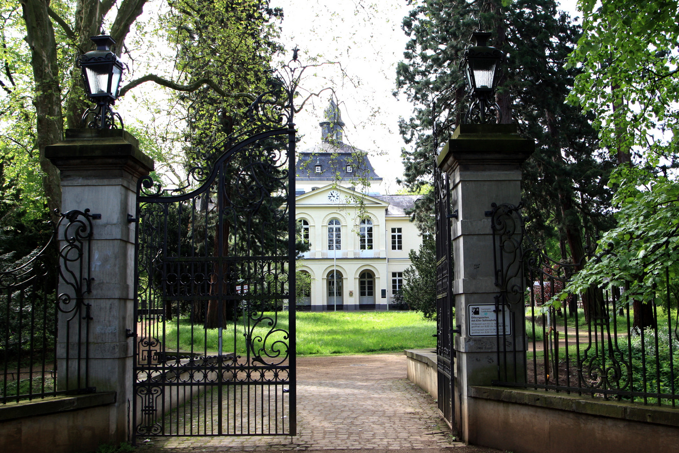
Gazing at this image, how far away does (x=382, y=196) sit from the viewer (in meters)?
55.3

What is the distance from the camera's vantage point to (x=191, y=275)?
623cm

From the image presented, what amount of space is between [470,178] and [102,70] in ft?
12.8

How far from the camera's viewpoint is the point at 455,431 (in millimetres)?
6085

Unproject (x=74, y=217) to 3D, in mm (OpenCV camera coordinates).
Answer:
(-2623, -88, 5943)

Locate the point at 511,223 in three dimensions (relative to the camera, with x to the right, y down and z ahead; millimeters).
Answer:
(1699, -30, 5715)

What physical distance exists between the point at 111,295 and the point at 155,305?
1074mm

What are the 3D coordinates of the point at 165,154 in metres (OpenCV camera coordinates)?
(-5.40, -2.24, 18.46)

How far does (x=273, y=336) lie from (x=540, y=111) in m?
10.3

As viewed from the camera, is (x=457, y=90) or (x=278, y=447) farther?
(x=457, y=90)

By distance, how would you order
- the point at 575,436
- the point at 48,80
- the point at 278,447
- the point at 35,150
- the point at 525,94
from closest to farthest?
1. the point at 575,436
2. the point at 278,447
3. the point at 48,80
4. the point at 35,150
5. the point at 525,94

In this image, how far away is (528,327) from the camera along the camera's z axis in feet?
68.3

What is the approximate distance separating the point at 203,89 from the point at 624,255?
1109 cm

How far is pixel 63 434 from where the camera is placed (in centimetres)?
552

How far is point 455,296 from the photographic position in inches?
238

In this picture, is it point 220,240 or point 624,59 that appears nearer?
point 220,240

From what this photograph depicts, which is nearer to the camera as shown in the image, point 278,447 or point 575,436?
point 575,436

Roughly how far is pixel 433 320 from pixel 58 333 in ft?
66.3

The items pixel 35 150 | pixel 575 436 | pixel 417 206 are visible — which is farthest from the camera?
pixel 417 206

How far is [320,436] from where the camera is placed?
21.2 ft

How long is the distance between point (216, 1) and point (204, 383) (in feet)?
30.2

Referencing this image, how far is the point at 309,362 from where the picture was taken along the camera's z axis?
47.9ft

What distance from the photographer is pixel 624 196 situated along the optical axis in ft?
23.8
